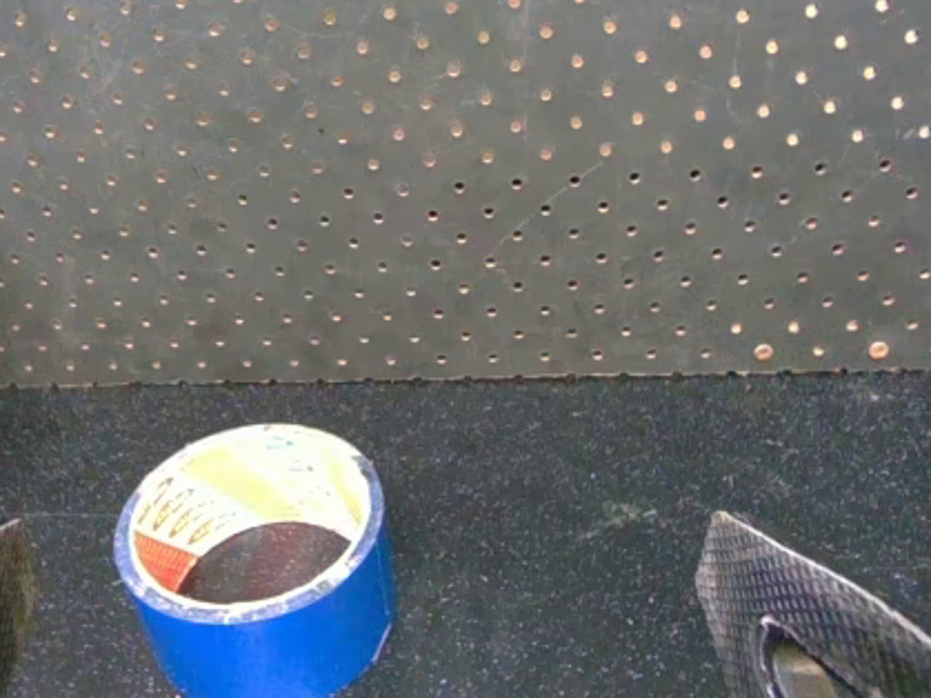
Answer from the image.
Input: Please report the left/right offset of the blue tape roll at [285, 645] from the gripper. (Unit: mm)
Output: 26 millimetres left
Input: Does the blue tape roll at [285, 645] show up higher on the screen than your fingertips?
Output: no
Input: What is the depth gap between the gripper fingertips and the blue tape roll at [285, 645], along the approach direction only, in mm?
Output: 70 millimetres
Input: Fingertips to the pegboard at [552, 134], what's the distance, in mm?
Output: 251 millimetres
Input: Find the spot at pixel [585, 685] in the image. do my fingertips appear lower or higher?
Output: higher
